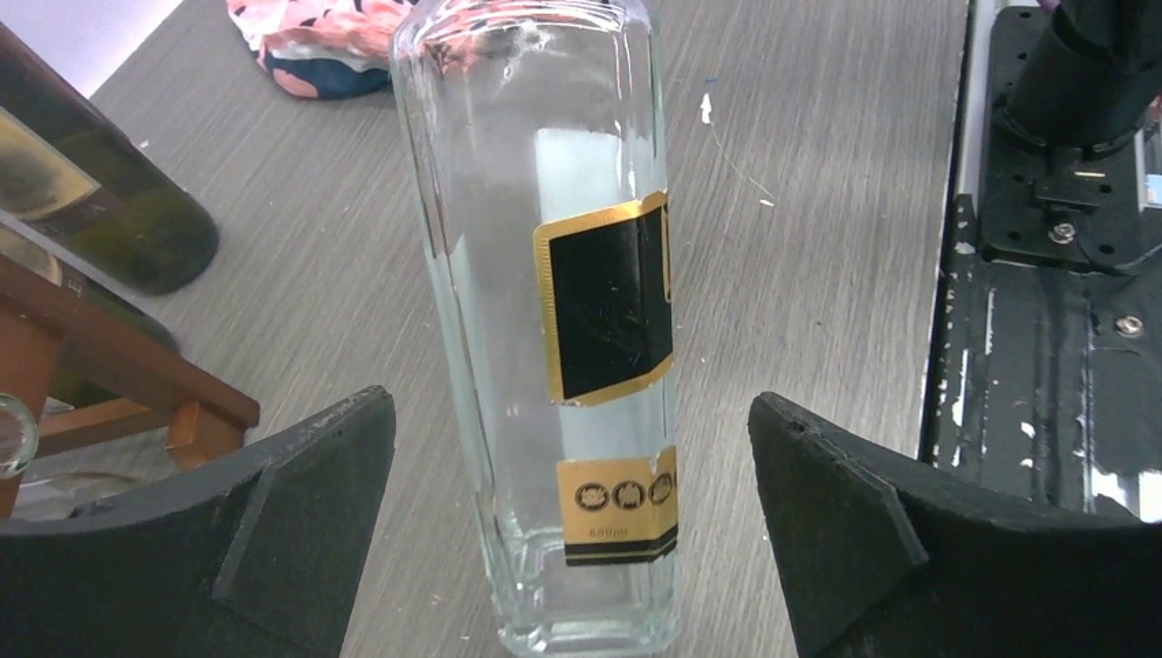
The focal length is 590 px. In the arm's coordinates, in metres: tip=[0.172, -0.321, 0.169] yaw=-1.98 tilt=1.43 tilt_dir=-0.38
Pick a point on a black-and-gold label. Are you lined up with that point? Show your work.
Black-and-gold label: at (599, 250)
Going straight down, the gripper lands at: (584, 431)
Error right in the picture ≈ 0.011 m
Error up in the picture ≈ 0.033 m
Picture right, in the arm's axes = (cos(yaw), sin(yaw)) = (cos(-1.98), sin(-1.98)) = (-0.398, -0.917)
Picture up, in the arm's axes = (-sin(yaw), cos(yaw)) = (0.917, -0.398)
Move = error right × picture right + error up × picture up = 0.011 × (-0.398, -0.917) + 0.033 × (0.917, -0.398) = (0.026, -0.023) m
Target = tip + move = (0.172, -0.321) + (0.026, -0.023) = (0.198, -0.344) m
Length of the move = √(0.026² + (-0.023)²) = 0.035 m
Lined up (within 0.02 m)? 0.035 ≥ 0.02, so no
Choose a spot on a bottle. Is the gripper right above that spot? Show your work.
Bottle: at (526, 78)
Going straight down, the gripper lands at: (584, 431)
Error right in the picture ≈ 0.000 m
Error up in the picture ≈ 0.061 m
Picture right, in the arm's axes = (cos(yaw), sin(yaw)) = (cos(-1.98), sin(-1.98)) = (-0.398, -0.917)
Picture up, in the arm's axes = (-sin(yaw), cos(yaw)) = (0.917, -0.398)
Move = error right × picture right + error up × picture up = 0.000 × (-0.398, -0.917) + 0.061 × (0.917, -0.398) = (0.056, -0.024) m
Target = tip + move = (0.172, -0.321) + (0.056, -0.024) = (0.228, -0.345) m
Length of the move = √(0.056² + (-0.024)²) = 0.061 m
Lined up (within 0.02 m)? 0.061 ≥ 0.02, so no
